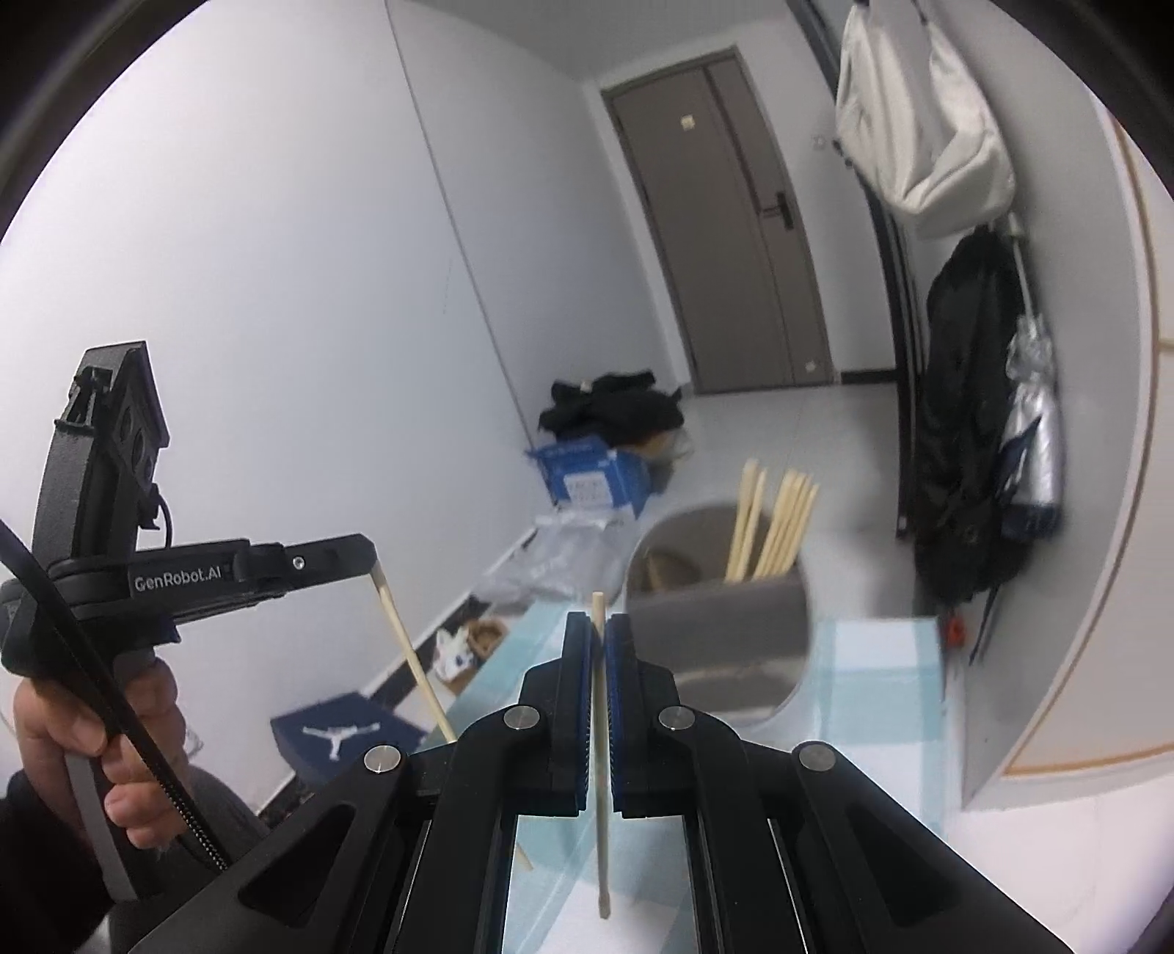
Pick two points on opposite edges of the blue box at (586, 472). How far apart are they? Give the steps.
True size ≈ 39.2 cm
Endpoints: (538, 467), (650, 479)
Size in pixels = √((650 − 538)² + (479 − 467)²) = 113 px
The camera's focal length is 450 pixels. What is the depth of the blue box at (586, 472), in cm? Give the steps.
Depth = focal length × true size / size in pixels = 450 × 39.2 / 113 = 156.1 cm
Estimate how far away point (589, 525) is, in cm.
133.2
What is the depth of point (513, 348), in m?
1.445
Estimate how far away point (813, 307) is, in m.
2.043
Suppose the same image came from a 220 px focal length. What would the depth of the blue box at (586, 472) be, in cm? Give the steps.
Depth = focal length × true size / size in pixels = 220 × 39.2 / 113 = 76.3 cm
